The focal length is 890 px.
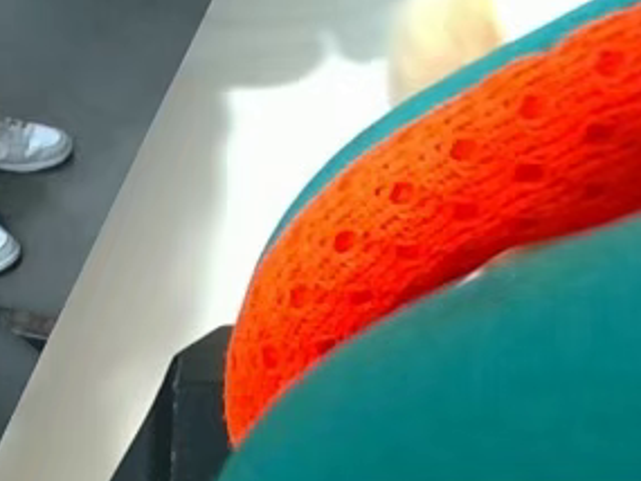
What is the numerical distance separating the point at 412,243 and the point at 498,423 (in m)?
0.014

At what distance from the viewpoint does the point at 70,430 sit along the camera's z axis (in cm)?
27.4

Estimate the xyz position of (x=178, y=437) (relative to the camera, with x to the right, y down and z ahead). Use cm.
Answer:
(-1.1, 1.5, 6.8)

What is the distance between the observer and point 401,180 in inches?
2.32

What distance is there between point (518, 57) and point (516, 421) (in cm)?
2.4

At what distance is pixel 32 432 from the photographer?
273 millimetres

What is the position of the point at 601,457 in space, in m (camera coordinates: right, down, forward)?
(0.015, 0.012, 0.049)

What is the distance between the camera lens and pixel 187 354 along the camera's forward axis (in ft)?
0.255

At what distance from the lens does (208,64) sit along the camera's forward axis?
39.4 cm

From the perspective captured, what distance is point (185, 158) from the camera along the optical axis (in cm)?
35.6

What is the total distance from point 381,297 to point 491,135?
12 mm

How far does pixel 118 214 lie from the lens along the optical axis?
335 millimetres

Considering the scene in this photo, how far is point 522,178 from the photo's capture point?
58mm

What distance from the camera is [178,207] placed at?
339 millimetres

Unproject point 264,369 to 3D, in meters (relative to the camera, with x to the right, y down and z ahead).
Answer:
(-0.004, 0.009, 0.061)
